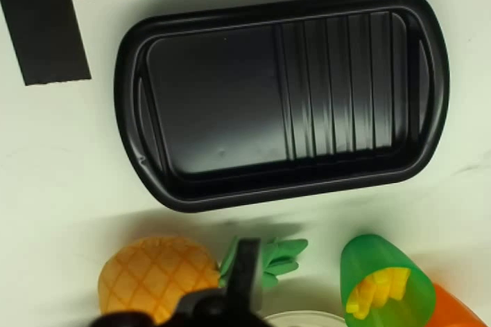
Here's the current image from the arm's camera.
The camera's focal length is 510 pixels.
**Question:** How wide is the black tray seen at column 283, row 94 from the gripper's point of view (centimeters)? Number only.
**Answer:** 15.0

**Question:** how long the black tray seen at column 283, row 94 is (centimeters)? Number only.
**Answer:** 26.0

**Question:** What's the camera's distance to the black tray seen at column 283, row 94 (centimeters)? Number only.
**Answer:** 41.8

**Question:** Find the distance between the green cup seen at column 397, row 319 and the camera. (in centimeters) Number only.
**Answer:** 44.4

